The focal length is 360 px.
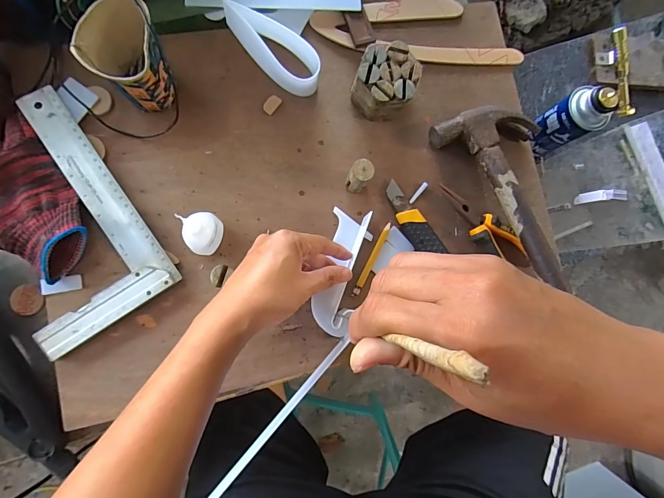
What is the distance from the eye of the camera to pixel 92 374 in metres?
0.383

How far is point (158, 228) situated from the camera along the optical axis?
0.401 meters

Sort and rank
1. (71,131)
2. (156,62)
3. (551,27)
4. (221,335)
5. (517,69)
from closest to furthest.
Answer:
(221,335) → (156,62) → (71,131) → (517,69) → (551,27)

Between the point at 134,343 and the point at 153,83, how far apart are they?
0.273 meters

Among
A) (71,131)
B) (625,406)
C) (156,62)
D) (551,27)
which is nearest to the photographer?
(625,406)

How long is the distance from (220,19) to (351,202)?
0.899 feet

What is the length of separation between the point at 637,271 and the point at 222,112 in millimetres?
1524

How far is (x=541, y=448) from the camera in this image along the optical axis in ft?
1.536

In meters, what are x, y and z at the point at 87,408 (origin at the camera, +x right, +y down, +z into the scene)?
(-0.257, 0.168, 0.379)

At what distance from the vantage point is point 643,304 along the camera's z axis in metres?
1.276

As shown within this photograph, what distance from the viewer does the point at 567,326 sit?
0.162 meters

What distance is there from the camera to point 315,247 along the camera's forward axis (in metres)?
0.367

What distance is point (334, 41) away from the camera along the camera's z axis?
1.487ft

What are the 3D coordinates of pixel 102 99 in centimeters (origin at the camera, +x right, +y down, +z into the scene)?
(-26.1, -17.0, 41.1)

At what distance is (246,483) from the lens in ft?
1.409

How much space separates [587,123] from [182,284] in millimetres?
593

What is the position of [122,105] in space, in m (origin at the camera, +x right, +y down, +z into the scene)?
(-0.242, -0.166, 0.417)

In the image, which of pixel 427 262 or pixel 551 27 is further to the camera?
pixel 551 27

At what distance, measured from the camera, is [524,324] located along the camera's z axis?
154 mm

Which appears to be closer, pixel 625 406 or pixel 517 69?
pixel 625 406

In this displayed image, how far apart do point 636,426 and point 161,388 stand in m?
0.275

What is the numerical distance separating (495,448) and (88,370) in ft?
1.577

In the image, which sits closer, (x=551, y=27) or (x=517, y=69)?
(x=517, y=69)
